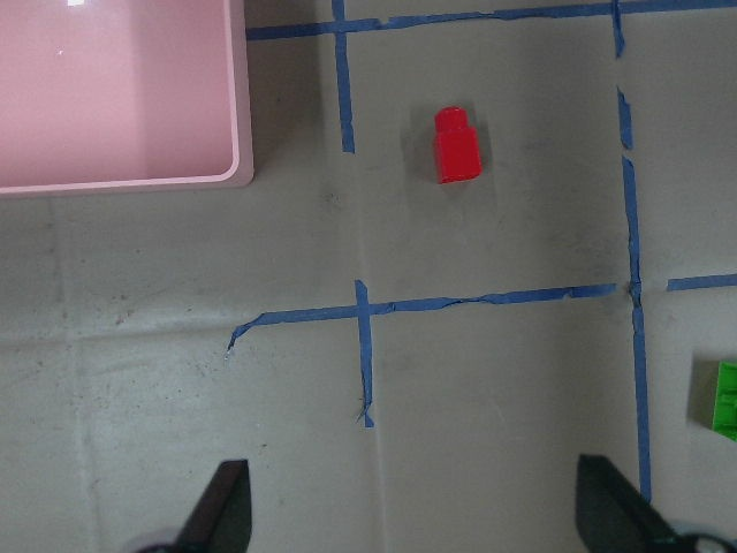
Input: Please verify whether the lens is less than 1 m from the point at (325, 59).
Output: yes
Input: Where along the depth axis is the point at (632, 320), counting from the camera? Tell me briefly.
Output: Depth: 0.467 m.
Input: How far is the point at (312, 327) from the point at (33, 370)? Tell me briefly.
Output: Roughly 0.240 m in a straight line.
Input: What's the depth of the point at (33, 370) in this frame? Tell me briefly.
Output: About 0.455 m.
